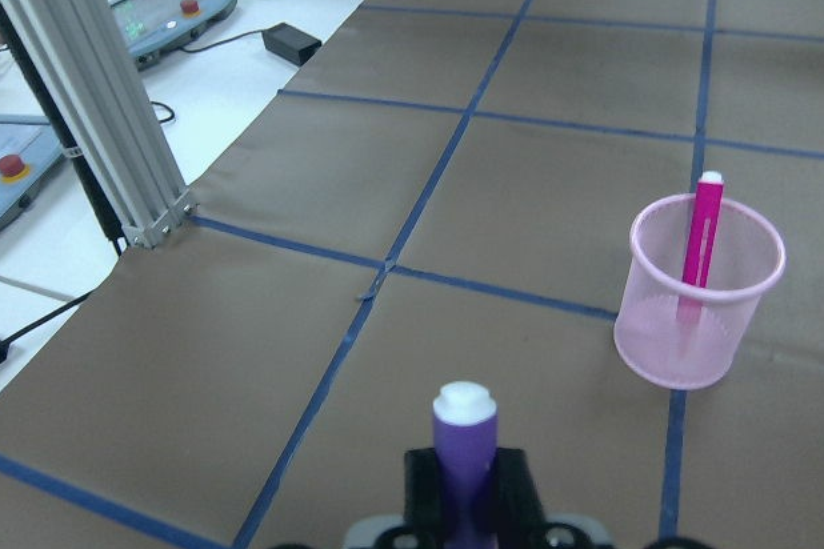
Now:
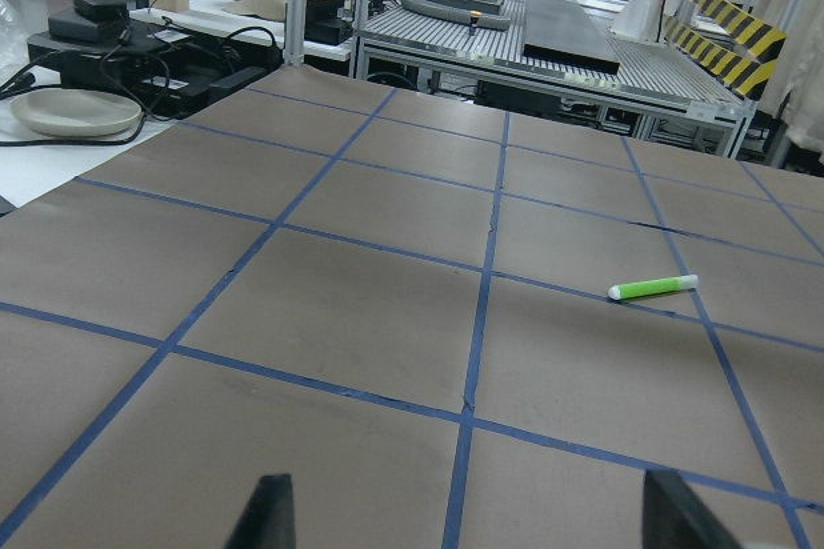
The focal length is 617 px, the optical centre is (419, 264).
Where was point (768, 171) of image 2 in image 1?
out of view
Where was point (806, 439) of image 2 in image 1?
out of view
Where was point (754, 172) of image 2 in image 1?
out of view
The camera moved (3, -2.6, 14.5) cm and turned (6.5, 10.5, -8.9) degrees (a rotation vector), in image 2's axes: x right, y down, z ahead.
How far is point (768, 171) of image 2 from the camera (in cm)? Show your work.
Same point in image 1: out of view, so can't triangulate
Depth ≈ 115.5 cm
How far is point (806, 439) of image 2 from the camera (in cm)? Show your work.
Same point in image 1: out of view, so can't triangulate
Depth ≈ 53.3 cm
